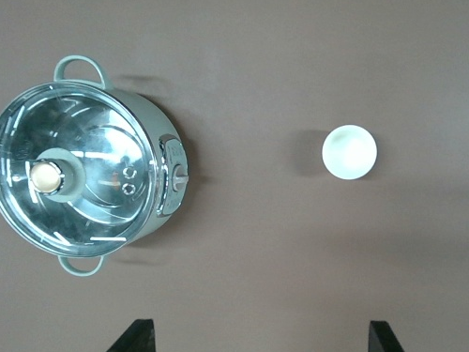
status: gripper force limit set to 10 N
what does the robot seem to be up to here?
it looks like the gripper is hovering over a table, maybe about to pick something up, but no clear task is underway yet.
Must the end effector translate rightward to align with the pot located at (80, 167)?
no
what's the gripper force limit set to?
10 N
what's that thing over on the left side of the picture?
it's a pale electric cooking pot with a clear glass lid and two loop handles.
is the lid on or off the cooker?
lid is on
